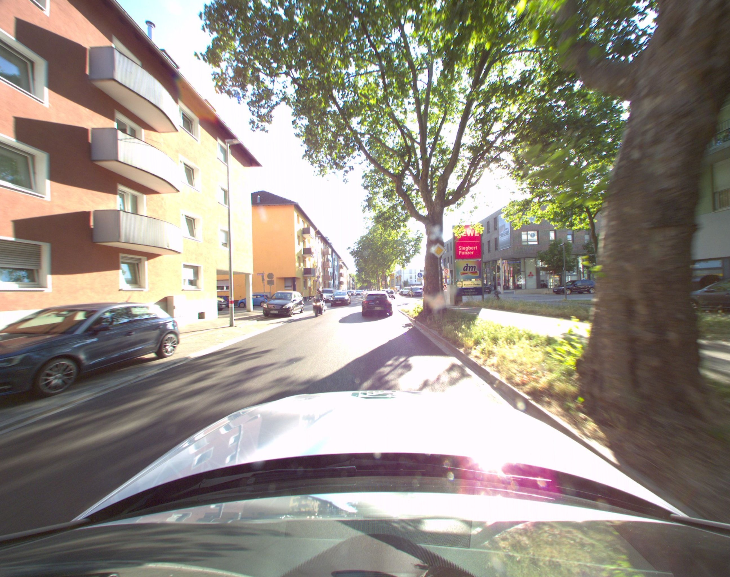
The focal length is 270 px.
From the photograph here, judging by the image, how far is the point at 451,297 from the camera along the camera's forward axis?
20154mm

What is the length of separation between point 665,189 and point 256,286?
36.0 metres

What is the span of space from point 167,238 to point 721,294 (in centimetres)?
2289

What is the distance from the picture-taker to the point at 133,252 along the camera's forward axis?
10877mm

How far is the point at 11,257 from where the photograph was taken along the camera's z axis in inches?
288

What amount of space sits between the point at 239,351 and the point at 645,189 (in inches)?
325

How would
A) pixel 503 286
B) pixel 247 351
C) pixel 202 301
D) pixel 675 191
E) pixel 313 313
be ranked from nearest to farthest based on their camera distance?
pixel 675 191, pixel 247 351, pixel 202 301, pixel 313 313, pixel 503 286

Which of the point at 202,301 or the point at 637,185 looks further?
the point at 202,301

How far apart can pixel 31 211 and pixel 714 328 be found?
58.3 ft

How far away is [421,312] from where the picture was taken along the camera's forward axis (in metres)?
13.2

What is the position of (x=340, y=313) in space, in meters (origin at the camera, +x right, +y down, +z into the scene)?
(-1.92, 1.73, 17.58)

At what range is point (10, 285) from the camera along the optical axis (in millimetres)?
7310

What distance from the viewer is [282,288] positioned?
34.9m

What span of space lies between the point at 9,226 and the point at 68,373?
5.76 metres

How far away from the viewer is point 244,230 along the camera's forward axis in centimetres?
2035

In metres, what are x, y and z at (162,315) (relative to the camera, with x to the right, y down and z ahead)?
(-5.31, 0.71, 6.99)

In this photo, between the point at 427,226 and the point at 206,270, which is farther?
the point at 206,270

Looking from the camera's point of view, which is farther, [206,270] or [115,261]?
[206,270]

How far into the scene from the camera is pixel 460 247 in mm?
20892

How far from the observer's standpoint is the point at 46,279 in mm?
8012

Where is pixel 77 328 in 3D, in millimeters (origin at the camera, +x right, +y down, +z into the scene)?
(-5397, 757, 5040)

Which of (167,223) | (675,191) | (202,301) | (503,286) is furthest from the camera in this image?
(503,286)

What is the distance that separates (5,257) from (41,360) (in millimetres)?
5665
